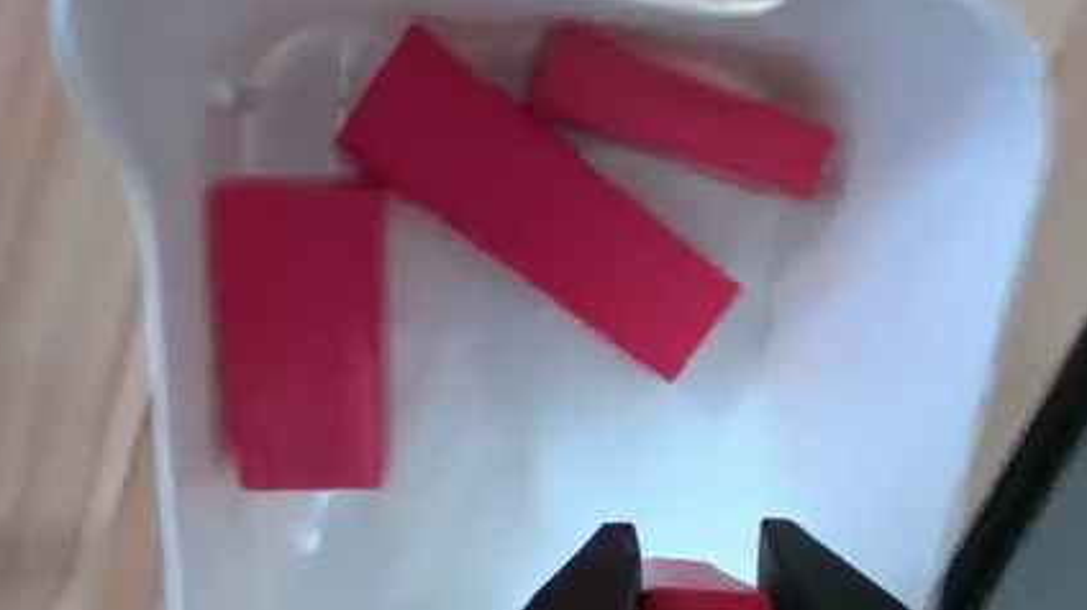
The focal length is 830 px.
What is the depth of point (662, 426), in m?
0.215
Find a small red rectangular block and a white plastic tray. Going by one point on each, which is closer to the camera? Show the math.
Small red rectangular block: pixel (442, 134), depth ≈ 16.6 cm
White plastic tray: pixel (811, 426), depth ≈ 20.0 cm
Comparison: 16.6 < 20.0
Answer: small red rectangular block
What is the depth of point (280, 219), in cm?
16.0
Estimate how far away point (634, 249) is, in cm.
18.0
